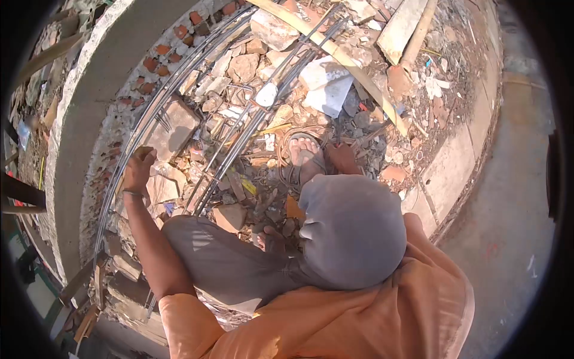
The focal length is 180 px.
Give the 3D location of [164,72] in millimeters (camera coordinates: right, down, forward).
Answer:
(-368, -329, 426)

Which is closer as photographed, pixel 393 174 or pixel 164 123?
pixel 164 123

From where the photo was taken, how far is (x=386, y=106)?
444mm

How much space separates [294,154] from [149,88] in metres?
0.52

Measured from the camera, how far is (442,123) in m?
0.62

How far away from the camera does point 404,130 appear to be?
18.41 inches

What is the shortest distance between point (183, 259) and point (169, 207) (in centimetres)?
38.5

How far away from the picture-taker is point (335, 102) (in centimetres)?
46.8

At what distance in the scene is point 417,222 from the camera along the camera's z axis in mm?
247

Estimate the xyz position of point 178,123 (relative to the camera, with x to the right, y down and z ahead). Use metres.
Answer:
(-0.304, -0.156, 0.472)

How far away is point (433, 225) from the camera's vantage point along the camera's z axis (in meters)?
0.83

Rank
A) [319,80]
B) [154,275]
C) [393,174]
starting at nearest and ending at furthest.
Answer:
[154,275] → [319,80] → [393,174]

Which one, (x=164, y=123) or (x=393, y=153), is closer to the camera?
(x=164, y=123)

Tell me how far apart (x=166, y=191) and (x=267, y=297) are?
0.50 metres

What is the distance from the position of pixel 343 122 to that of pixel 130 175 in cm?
64.1

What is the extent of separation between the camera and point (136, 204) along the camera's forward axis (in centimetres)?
28.1

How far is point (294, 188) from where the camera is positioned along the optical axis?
63.4cm

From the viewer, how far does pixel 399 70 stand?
0.47 m

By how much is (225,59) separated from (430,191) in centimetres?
110.9

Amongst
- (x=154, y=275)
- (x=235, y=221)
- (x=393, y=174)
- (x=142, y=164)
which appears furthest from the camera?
(x=393, y=174)

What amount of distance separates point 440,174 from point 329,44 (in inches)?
35.28

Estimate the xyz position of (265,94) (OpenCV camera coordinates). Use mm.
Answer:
(-35, -186, 388)

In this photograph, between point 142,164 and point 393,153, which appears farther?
point 393,153
